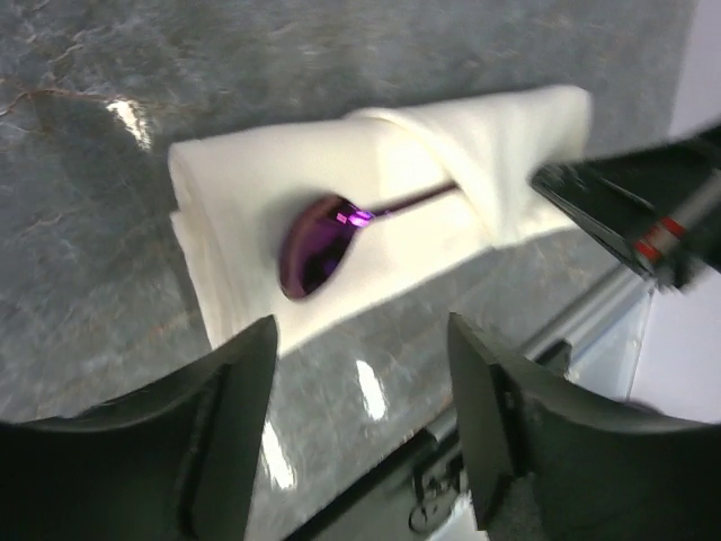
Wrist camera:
I'm aiming for the cloth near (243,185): left or right from here?
left
Looking down the gripper's axis, how far ahead of the tips is the cloth (cm)? Just the number.
4
